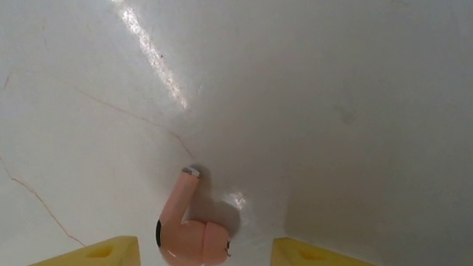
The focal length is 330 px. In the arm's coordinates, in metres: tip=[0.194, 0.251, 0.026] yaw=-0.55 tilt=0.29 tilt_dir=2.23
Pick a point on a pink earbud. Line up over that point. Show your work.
Pink earbud: at (189, 245)
Where the gripper would land: (212, 234)
Offset right in the picture ≈ -0.006 m
Offset up in the picture ≈ -0.003 m
Picture right, in the arm's axes = (cos(yaw), sin(yaw)) = (cos(-0.55), sin(-0.55)) = (0.853, -0.523)
Picture up, in the arm's axes = (-sin(yaw), cos(yaw)) = (0.523, 0.853)
Move = offset right × picture right + offset up × picture up = -0.006 × (0.853, -0.523) + (-0.003) × (0.523, 0.853) = (-0.007, 0.001) m
Target = tip + move = (0.194, 0.251) + (-0.007, 0.001) = (0.187, 0.252) m
Length of the move = √((-0.007)² + 0.001²) = 0.007 m
Lined up before moving (within 0.02 m)? 0.007 < 0.02, so yes
